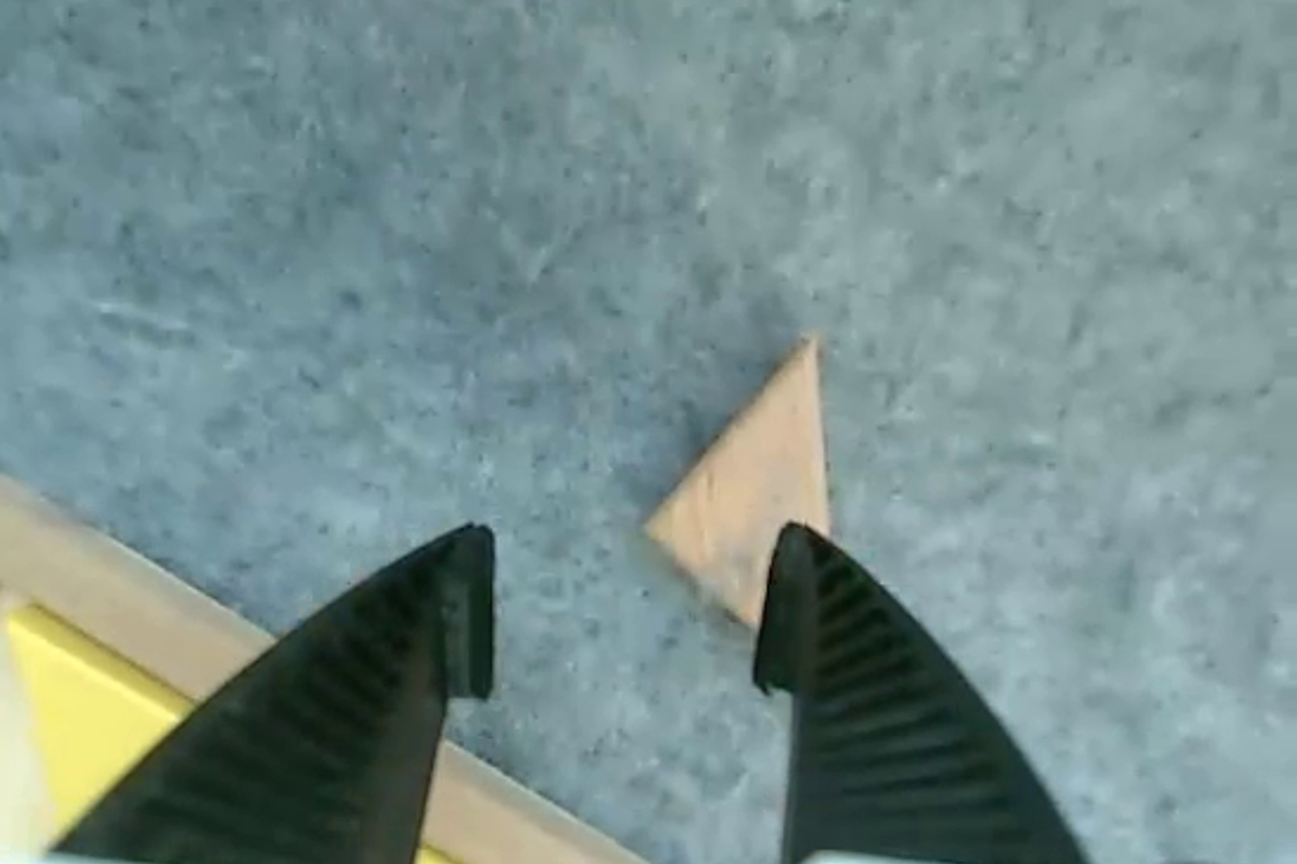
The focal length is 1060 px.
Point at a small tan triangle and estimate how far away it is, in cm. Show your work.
Position in the image: (753, 481)
Opposite edges: (722, 434), (831, 525)
Size in the image = √((831 - 722)² + (525 - 434)²) = 142 px
Real size ≈ 2.0 cm
Depth = focal length · real size / size in the image = 1060 · 2.0 / 142 = 14.9 cm
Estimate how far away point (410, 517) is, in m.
0.153
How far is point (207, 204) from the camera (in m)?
0.152
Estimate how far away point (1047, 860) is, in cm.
7.8
